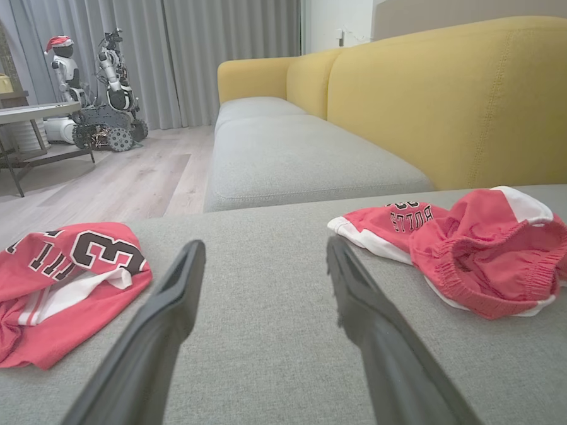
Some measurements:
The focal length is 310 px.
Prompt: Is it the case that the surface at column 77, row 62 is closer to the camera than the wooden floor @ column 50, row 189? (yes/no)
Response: No

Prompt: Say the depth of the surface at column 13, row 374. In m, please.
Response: 0.239

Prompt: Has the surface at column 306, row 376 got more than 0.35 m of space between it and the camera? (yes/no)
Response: No

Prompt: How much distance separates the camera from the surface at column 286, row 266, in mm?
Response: 359

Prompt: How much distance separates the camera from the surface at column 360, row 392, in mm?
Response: 228

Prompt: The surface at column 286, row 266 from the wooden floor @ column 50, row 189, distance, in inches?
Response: 80.0

